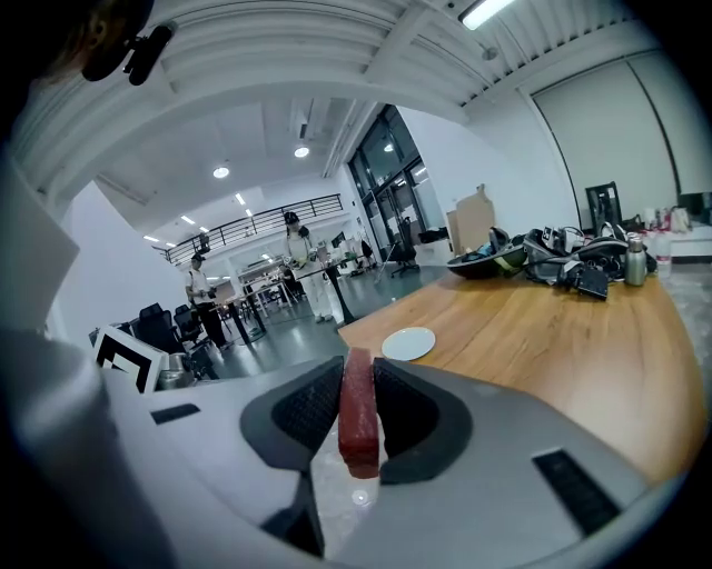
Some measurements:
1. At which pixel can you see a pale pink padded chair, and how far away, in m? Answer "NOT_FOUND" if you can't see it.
NOT_FOUND
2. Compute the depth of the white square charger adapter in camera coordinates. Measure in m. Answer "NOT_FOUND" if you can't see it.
NOT_FOUND
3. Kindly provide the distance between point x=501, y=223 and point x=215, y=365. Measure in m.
5.24
